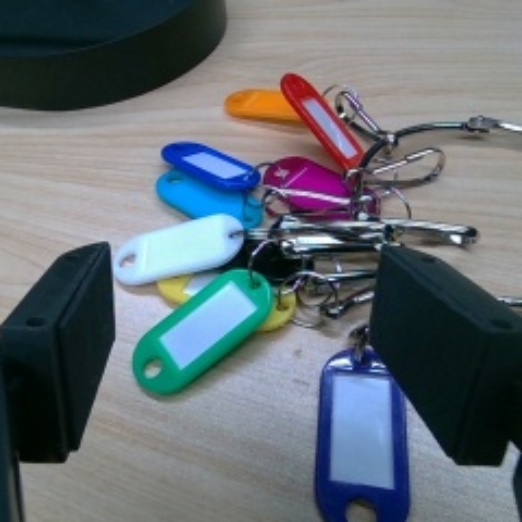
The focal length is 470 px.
Range to the blue tag at column 357, row 433? about 11.7 centimeters
What's the overall length of the green tag at column 201, row 331? about 4.8 centimeters
What depth would a depth sensor at the camera report for the green tag at column 201, row 331? about 13.8 centimeters
Find the true width of the green tag at column 201, row 331. about 2.1 centimeters
